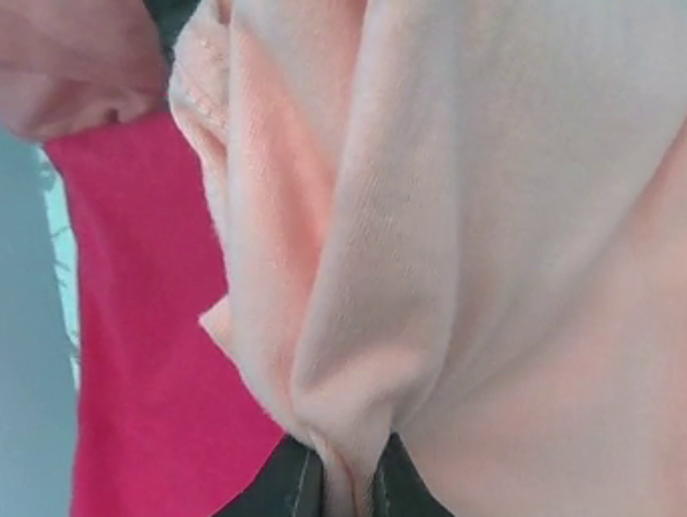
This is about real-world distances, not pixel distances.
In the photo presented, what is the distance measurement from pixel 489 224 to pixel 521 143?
1.7cm

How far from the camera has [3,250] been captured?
0.427 m

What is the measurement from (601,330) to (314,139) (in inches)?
3.33

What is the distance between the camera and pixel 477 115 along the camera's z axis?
0.148m

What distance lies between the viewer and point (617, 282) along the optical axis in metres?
0.187

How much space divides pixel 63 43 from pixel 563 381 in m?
0.205

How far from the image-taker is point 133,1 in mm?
267

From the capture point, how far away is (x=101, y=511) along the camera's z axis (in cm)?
33.8

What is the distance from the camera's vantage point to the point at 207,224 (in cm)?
31.5

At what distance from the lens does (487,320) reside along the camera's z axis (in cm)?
15.8

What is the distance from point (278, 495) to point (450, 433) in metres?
0.071

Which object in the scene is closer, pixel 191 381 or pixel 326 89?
pixel 326 89

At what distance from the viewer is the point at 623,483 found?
177mm

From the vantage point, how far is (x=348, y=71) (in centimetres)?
14.6

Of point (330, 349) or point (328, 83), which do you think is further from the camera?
point (328, 83)

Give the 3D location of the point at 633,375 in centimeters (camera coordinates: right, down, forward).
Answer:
(6.9, 2.8, 18.4)

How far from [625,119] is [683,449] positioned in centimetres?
7.8

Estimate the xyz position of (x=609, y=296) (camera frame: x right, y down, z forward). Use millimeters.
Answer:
(63, 9, 186)

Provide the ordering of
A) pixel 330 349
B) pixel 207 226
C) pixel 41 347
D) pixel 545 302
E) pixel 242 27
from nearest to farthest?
pixel 330 349
pixel 242 27
pixel 545 302
pixel 207 226
pixel 41 347

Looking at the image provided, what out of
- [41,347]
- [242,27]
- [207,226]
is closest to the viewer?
[242,27]

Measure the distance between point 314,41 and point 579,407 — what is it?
9.8cm

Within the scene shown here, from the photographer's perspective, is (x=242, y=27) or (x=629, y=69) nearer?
(x=242, y=27)

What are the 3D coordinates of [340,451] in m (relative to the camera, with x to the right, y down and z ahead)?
(0.000, 0.029, 0.117)
